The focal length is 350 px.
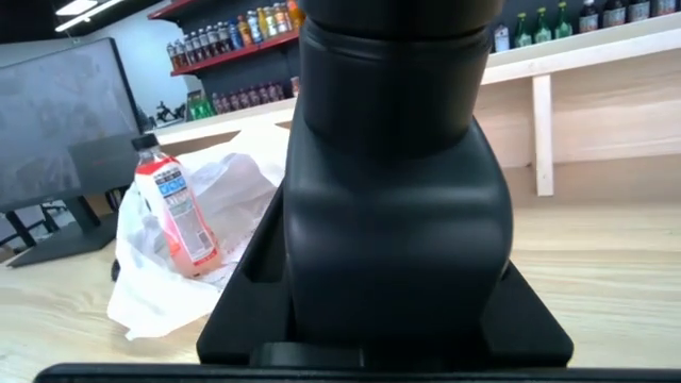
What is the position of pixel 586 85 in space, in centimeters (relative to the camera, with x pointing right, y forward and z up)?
(34.1, 47.8, 14.6)

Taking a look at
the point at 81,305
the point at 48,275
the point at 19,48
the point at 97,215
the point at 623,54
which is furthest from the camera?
the point at 19,48

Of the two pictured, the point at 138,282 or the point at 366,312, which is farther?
the point at 138,282

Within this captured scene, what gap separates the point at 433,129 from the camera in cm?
6.1

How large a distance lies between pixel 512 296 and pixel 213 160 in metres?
0.55

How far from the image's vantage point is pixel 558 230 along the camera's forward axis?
403 millimetres

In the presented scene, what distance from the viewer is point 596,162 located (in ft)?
1.68

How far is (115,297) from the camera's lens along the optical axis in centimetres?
43.9

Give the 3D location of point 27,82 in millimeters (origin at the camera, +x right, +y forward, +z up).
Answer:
(-628, 699, 219)

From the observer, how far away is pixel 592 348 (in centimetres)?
26.8

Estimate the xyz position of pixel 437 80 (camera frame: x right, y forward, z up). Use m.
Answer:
(0.016, 0.055, 0.018)

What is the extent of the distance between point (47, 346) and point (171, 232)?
22.0 centimetres

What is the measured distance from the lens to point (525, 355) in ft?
0.22

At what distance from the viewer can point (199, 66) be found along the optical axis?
229.7cm

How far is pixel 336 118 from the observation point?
0.202 ft

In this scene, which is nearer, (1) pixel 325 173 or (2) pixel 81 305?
(1) pixel 325 173

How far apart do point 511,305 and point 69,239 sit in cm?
99.7

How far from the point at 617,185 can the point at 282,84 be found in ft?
7.09

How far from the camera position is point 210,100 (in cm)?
246.8

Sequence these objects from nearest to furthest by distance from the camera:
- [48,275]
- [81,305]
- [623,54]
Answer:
[623,54]
[81,305]
[48,275]

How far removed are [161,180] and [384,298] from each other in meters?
0.47

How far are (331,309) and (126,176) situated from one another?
2.657 ft
